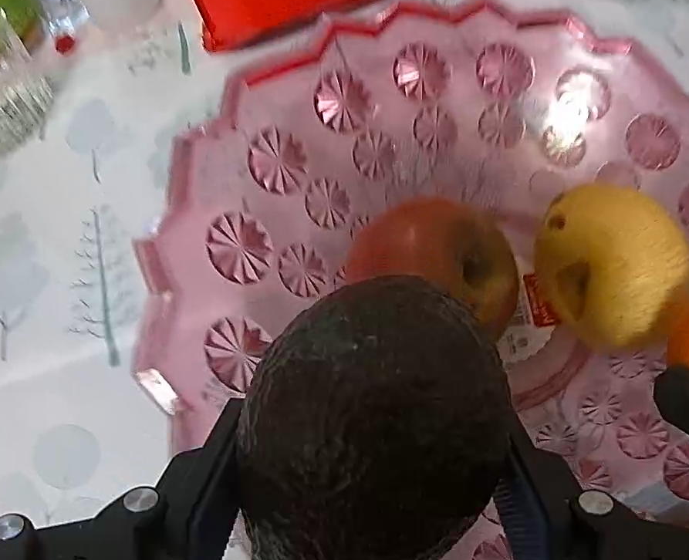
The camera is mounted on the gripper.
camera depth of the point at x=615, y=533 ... 6 cm
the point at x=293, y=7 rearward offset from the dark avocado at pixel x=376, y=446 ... 19 cm
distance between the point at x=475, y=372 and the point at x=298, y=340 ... 3 cm
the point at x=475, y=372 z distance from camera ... 9 cm
